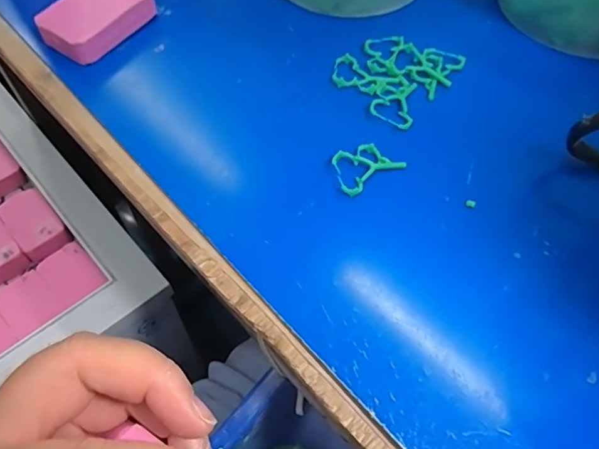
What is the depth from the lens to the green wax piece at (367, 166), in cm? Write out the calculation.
Edges: (345, 194), (402, 161)
True span across the line of sight: about 3.7 cm
Apparent span = sqrt((402 - 345)^2 + (194 - 161)^2) = 66 px
Focal length: about 480 px
Depth = focal length * true span / apparent span = 480 * 3.7 / 66 = 26.9 cm
